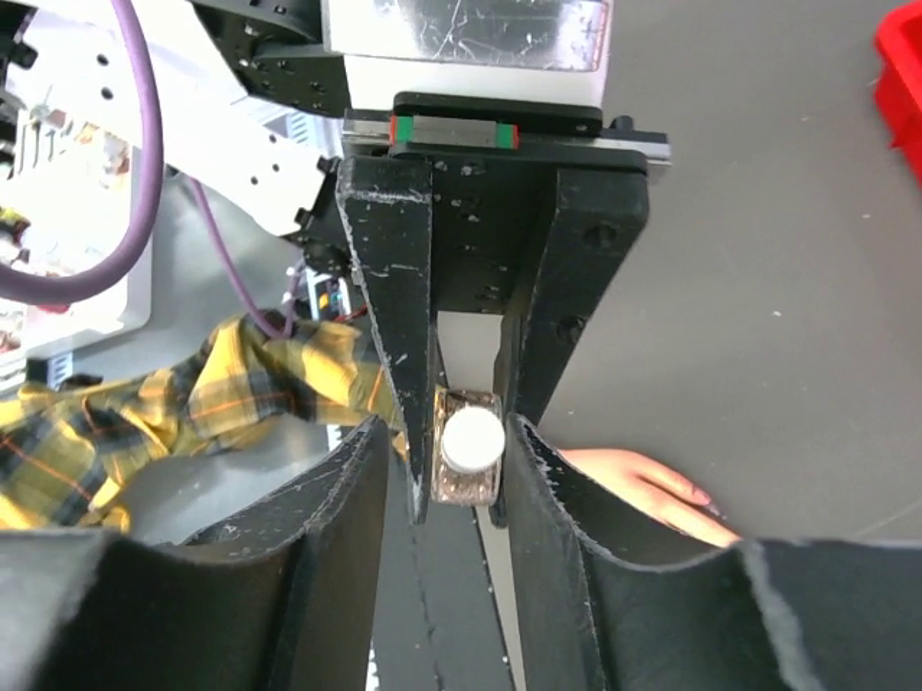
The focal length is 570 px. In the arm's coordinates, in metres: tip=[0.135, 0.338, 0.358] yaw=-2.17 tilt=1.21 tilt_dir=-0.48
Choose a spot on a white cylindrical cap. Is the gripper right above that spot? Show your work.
White cylindrical cap: pixel (471, 435)
Going straight down, the gripper lands at: (577, 503)
Offset right in the picture ~ 0.007 m, ignoring height (the point only appears left of the landing spot because of the viewpoint)
Offset up in the picture ~ -0.003 m
Picture right, in the arm's axes = (cos(yaw), sin(yaw)) = (cos(-2.17), sin(-2.17)) = (-0.564, -0.826)
Picture up, in the arm's axes = (-sin(yaw), cos(yaw)) = (0.826, -0.564)
Move = offset right * picture right + offset up * picture up = 0.007 * (-0.564, -0.826) + (-0.003) * (0.826, -0.564) = (-0.006, -0.004) m
Goal = tip + move = (0.135, 0.338) + (-0.006, -0.004) = (0.129, 0.334) m
Distance to move = sqrt((-0.006)**2 + (-0.004)**2) = 0.007 m
Lined up (within 0.02 m)? 0.007 < 0.02, so yes
